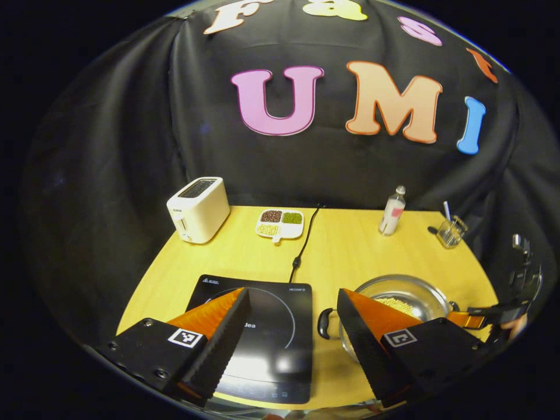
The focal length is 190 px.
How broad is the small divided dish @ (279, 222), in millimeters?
160 millimeters

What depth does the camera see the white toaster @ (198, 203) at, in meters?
0.490 meters

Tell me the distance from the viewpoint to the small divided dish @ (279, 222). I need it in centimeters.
63.9 centimeters

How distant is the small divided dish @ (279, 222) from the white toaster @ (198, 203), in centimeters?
27.9 centimeters

